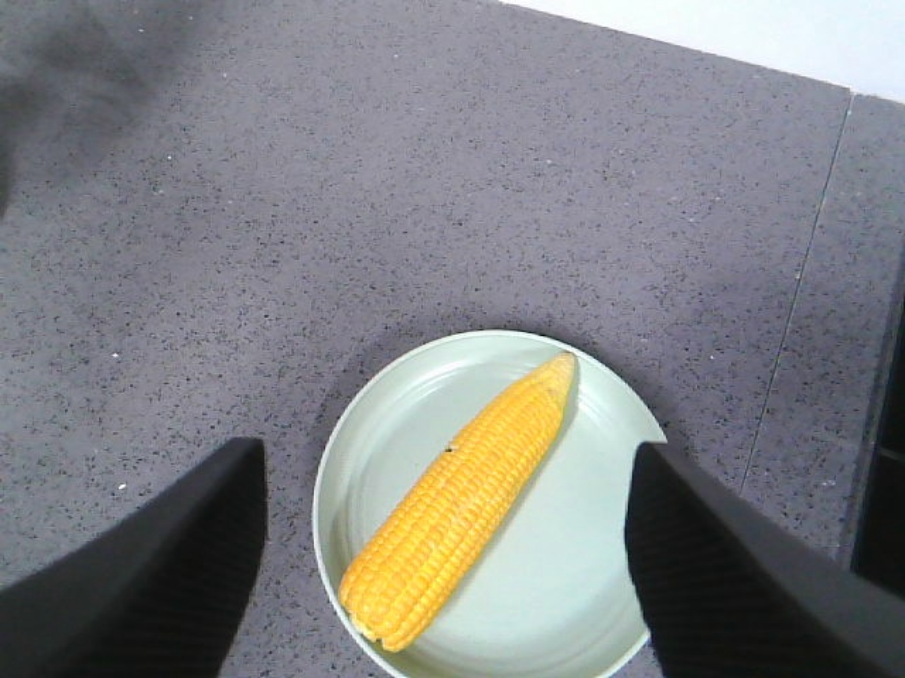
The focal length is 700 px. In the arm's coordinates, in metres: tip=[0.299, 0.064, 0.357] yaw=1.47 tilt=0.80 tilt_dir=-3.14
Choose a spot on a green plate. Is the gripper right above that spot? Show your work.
Green plate: pixel (545, 608)
Going straight down, the gripper lands at: (495, 586)
Gap right in the image ≈ 0.024 m
Gap up in the image ≈ -0.010 m
Image right, in the arm's axes = (cos(yaw), sin(yaw)) = (cos(1.47), sin(1.47)) = (0.101, 0.995)
Image up, in the arm's axes = (-sin(yaw), cos(yaw)) = (-0.995, 0.101)
Move = gap right * image right + gap up * image up = 0.024 * (0.101, 0.995) + (-0.010) * (-0.995, 0.101) = (0.012, 0.023) m
Target = tip + move = (0.299, 0.064) + (0.012, 0.023) = (0.311, 0.087) m
Distance to move = sqrt(0.012^2 + 0.023^2) = 0.026 m
Lined up (within 0.02 m)? 0.026 >= 0.02, so no
